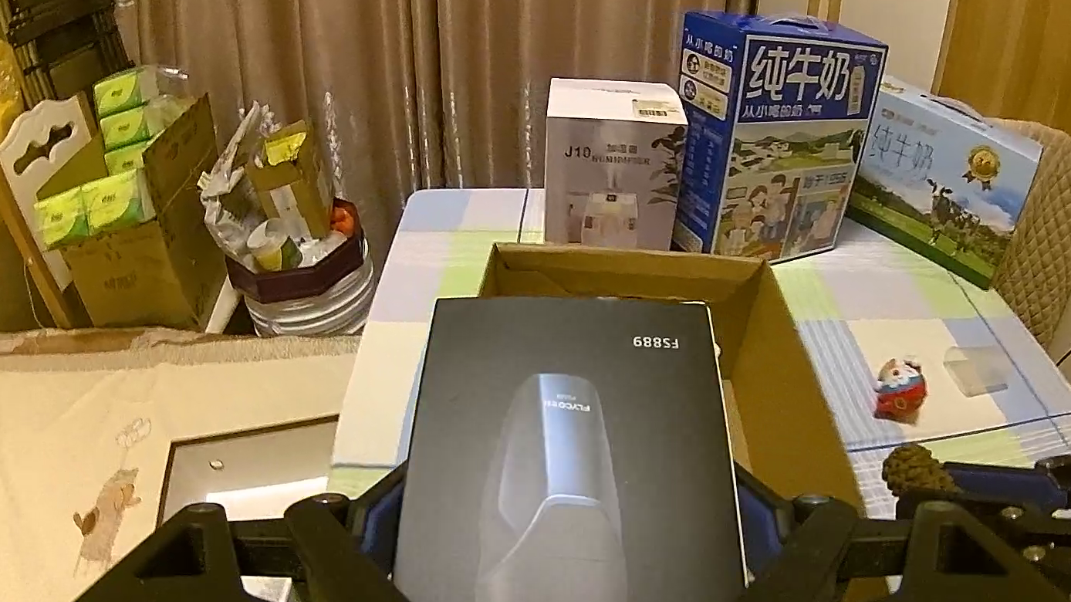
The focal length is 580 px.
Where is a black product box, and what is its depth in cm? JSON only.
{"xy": [569, 491], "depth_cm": 12.2}
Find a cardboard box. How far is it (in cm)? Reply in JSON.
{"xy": [616, 139], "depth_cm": 52.1}
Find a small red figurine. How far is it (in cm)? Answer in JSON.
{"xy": [898, 383], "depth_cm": 45.9}
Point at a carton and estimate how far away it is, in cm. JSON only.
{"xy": [945, 181], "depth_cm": 63.1}
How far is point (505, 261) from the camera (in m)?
0.432
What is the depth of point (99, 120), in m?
0.915
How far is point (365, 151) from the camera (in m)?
1.560
